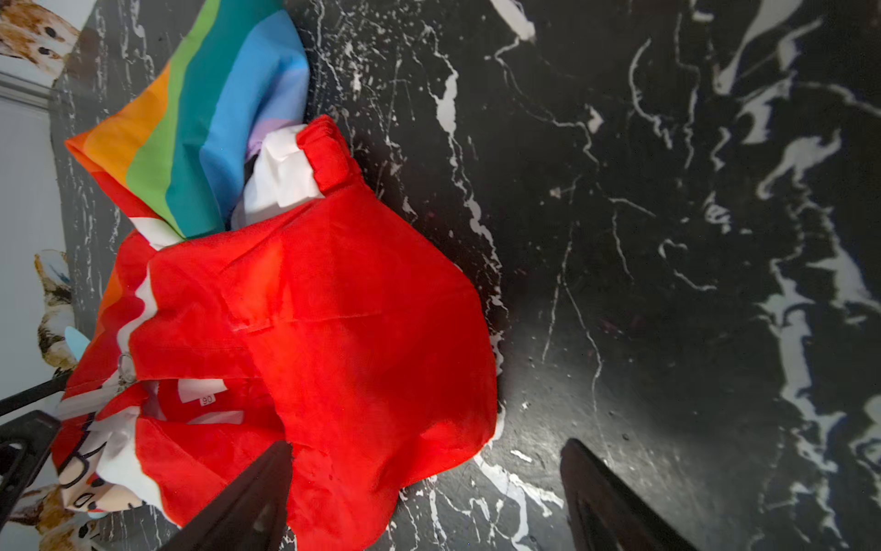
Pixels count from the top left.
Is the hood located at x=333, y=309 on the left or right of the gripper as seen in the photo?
Left
